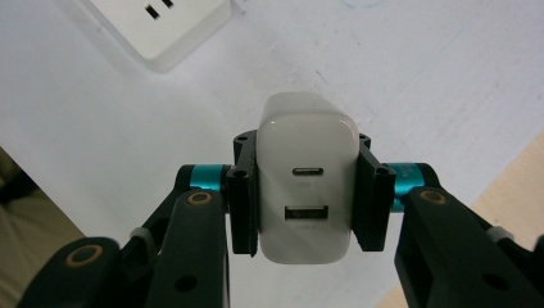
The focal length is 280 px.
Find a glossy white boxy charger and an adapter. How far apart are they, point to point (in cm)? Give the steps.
Glossy white boxy charger: at (307, 150), depth ≈ 8.9 cm
Adapter: at (163, 27), depth ≈ 21.2 cm
Difference across the image ≈ 13.4 cm
Depth difference = 21.2 − 8.9 = 12.3 cm
Distance = √(difference across the image² + depth difference²) = √(13.4² + 12.3²) = 18.2 cm
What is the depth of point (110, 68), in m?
0.235
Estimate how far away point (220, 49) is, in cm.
24.5
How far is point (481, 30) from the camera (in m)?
0.269
